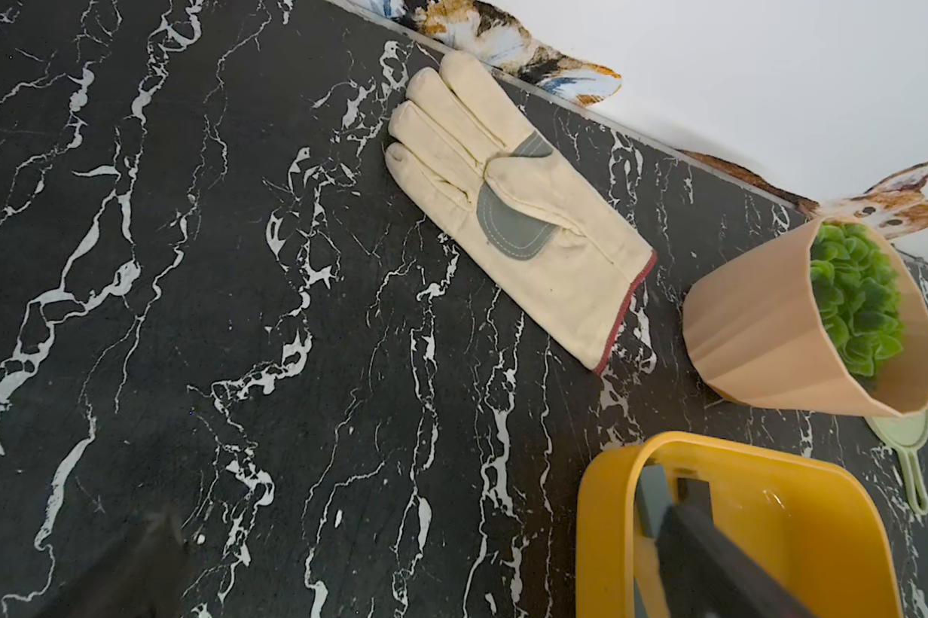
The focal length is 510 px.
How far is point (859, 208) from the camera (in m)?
0.60
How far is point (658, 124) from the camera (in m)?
0.52
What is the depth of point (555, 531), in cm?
34.4
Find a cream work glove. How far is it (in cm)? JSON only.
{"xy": [475, 166], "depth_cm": 39.8}
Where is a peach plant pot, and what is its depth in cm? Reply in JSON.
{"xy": [761, 351], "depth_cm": 36.7}
